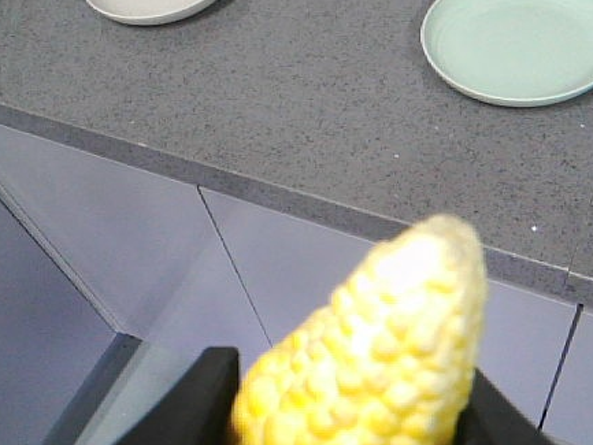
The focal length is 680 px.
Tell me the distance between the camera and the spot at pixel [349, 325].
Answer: roughly 0.100 meters
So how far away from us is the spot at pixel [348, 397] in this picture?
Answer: roughly 0.095 meters
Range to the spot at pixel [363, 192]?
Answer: roughly 0.608 meters
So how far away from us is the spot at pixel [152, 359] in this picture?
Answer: roughly 1.468 meters
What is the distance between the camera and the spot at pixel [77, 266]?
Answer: roughly 1.169 meters
